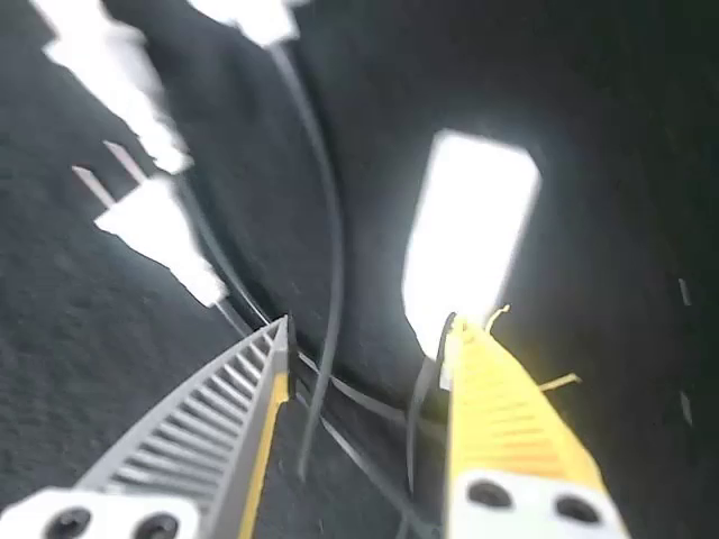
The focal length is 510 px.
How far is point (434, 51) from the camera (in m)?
0.139
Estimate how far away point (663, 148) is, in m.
0.139
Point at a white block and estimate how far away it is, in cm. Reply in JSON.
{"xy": [465, 229], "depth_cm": 14.8}
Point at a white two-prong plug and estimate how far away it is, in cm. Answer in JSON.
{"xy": [153, 225], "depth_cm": 14.7}
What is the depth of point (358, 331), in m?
0.161
